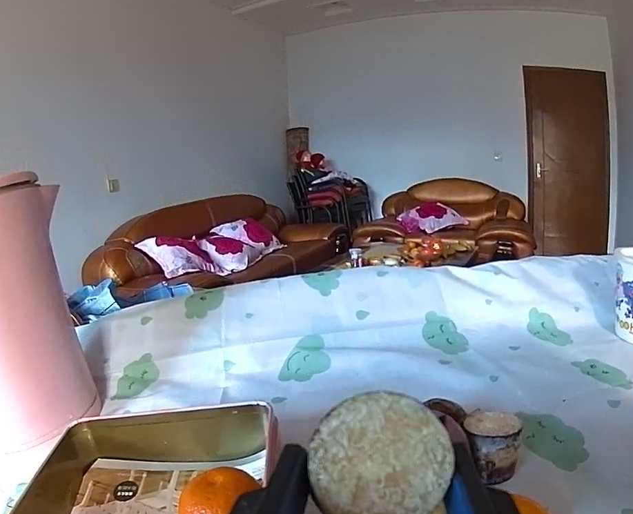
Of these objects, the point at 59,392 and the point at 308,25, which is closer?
the point at 59,392

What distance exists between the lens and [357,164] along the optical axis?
4.578 m

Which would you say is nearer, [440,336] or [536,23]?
[440,336]

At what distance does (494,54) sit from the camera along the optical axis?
3794 millimetres

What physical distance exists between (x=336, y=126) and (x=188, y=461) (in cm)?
464.4

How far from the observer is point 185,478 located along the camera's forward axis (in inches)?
9.39

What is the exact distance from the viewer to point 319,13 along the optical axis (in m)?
4.033

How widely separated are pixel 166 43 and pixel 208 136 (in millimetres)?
967

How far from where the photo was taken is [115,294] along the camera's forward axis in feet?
4.544

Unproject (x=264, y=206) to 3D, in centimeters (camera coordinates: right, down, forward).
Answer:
(-48.0, -46.7, 383.6)

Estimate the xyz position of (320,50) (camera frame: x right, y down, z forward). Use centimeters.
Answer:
(-2.6, -242.2, 451.0)

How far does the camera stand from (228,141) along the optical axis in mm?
3854

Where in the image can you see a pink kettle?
(0, 318)

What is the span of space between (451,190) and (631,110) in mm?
1997

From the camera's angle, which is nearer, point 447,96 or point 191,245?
point 191,245

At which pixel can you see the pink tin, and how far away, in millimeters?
(166, 429), 246 millimeters

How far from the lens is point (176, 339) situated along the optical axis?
1.369ft

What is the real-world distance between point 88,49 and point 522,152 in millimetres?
3956

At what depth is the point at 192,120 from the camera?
343.1cm
